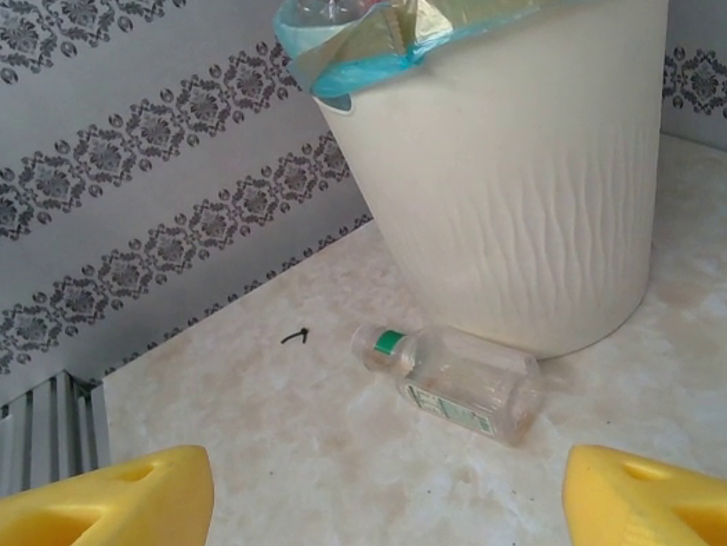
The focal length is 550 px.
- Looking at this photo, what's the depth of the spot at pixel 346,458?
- Approximately 17.5 inches
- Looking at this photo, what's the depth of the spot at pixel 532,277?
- Approximately 15.2 inches
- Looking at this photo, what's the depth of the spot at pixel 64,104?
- Approximately 22.0 inches
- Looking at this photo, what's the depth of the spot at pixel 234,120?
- Approximately 25.3 inches
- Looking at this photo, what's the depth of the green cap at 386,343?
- Approximately 18.0 inches
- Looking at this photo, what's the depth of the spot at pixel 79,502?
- Approximately 2.9 inches
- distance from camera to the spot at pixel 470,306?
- Approximately 16.7 inches
